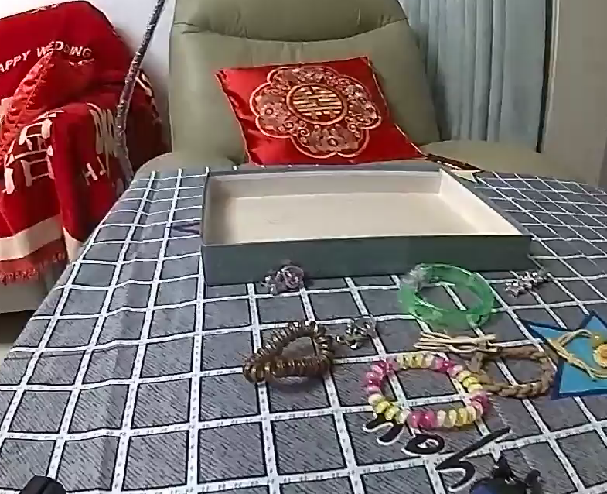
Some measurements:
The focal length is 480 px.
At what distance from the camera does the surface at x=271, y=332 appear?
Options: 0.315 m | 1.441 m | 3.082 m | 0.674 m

0.315 m

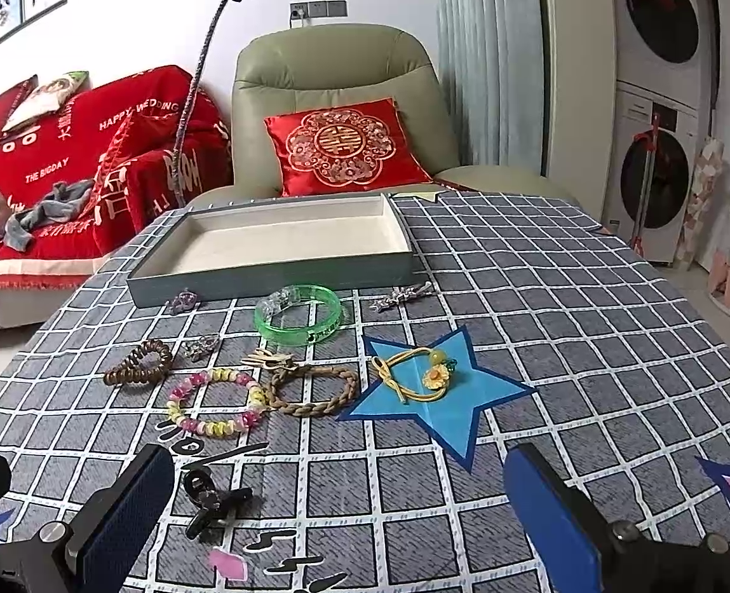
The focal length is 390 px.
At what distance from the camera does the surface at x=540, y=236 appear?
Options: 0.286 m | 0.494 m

0.494 m

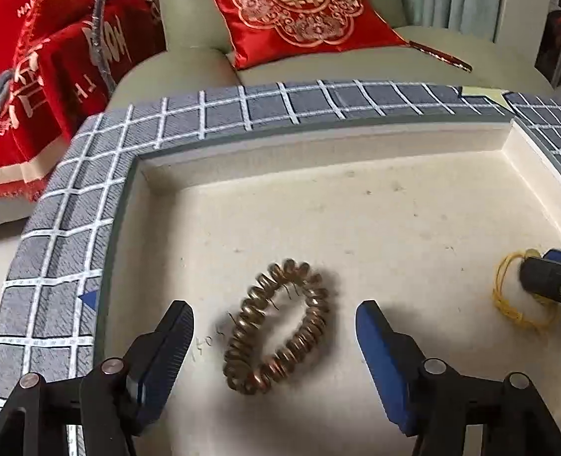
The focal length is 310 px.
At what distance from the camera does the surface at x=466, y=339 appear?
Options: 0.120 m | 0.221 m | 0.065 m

0.120 m

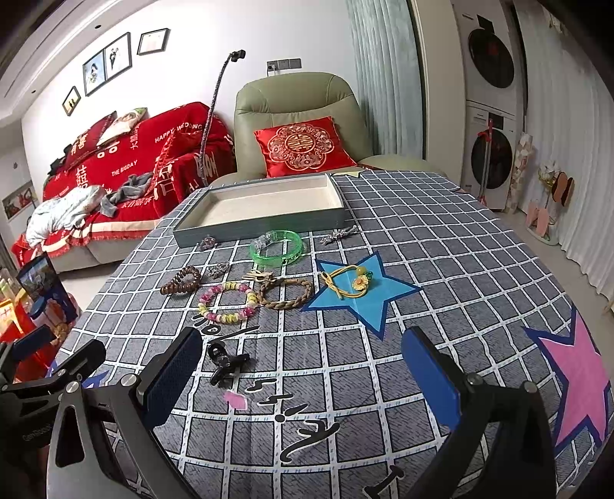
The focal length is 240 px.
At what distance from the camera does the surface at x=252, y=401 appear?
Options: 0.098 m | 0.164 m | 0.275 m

0.164 m

